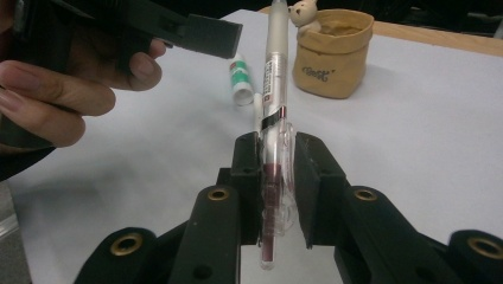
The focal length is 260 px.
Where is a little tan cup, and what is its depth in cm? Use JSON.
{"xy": [335, 53], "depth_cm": 26.0}
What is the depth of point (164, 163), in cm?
26.6
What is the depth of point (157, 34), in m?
0.16
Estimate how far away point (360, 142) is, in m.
0.25
